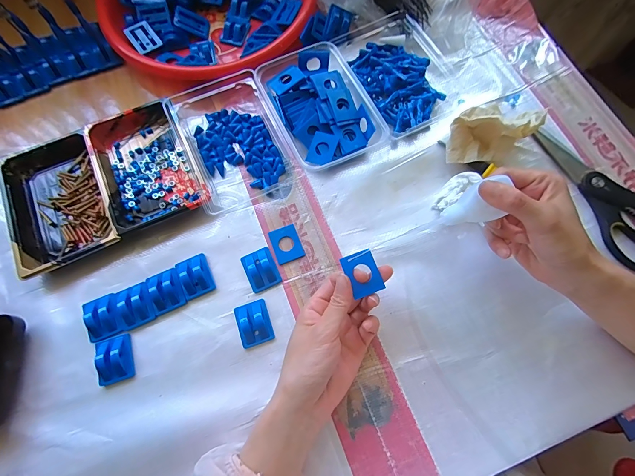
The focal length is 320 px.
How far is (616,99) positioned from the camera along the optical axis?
138.1 cm

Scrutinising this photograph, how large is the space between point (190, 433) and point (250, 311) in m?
0.127

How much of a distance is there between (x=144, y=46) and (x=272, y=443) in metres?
0.517

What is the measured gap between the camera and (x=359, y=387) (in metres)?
0.316

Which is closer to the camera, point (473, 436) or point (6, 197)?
point (473, 436)

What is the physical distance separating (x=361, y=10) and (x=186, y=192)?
35.2cm

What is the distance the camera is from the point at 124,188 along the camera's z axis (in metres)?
0.384

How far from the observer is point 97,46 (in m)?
0.446

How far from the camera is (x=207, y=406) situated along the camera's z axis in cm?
31.5

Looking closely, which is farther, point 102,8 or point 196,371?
point 102,8

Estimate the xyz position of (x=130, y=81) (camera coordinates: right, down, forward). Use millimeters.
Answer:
(-269, -226, 453)

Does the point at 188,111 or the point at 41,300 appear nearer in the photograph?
the point at 41,300

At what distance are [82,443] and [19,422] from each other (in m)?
0.072

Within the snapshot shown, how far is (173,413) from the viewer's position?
31.3 cm

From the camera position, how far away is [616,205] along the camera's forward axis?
1.201 ft

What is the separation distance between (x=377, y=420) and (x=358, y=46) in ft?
1.533

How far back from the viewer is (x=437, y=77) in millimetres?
425

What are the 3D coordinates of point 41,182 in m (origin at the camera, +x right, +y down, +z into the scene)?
(-0.346, -0.069, 0.395)

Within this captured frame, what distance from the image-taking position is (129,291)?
34.4 cm

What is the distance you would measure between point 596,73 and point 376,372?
1.646m

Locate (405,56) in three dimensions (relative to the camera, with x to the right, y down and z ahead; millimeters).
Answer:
(118, -245, 424)

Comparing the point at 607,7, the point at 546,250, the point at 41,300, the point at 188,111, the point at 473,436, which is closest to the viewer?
the point at 546,250

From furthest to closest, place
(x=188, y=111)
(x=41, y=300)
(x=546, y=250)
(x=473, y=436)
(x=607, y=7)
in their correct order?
(x=607, y=7), (x=188, y=111), (x=41, y=300), (x=473, y=436), (x=546, y=250)
